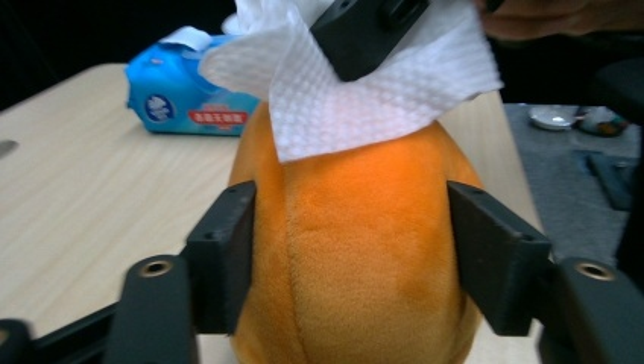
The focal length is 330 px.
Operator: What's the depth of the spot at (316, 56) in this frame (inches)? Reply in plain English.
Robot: The range from the camera to the spot at (316, 56) is 4 in.
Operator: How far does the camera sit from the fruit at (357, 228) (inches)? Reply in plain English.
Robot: The camera is separated from the fruit at (357, 228) by 3 in.
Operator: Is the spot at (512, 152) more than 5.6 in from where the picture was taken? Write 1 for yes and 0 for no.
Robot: 1
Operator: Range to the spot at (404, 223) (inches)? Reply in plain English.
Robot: The distance from the camera to the spot at (404, 223) is 3 in.
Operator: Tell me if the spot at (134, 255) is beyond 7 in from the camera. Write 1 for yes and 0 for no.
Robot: 1
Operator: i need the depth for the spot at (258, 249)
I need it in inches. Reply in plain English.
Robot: Relative to the camera, the spot at (258, 249) sits at a depth of 3 in.
